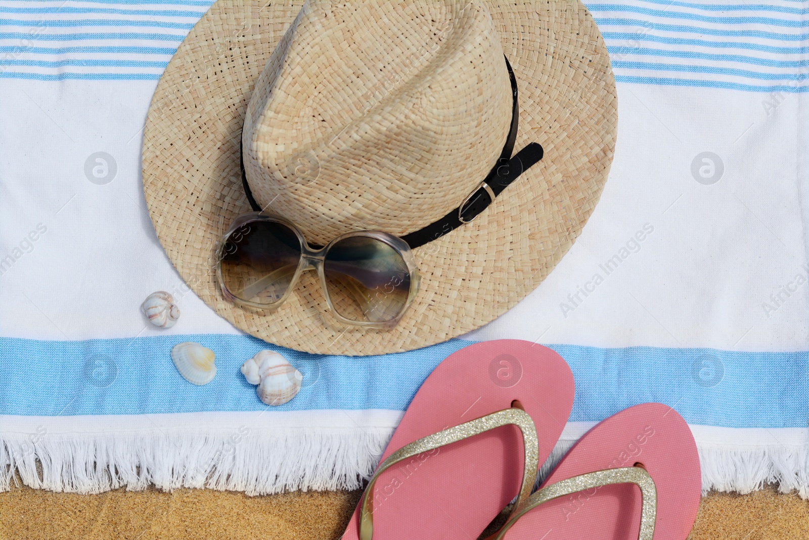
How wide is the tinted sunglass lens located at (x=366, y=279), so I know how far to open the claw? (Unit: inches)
2.4in
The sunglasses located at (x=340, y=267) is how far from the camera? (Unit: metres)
0.545m
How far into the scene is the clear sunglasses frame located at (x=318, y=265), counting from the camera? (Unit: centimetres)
54.5cm
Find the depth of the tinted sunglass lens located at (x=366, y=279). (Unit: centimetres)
54.9cm
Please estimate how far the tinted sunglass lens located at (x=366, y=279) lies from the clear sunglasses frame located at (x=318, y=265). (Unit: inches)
1.4in
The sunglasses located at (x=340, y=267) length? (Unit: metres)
0.143m
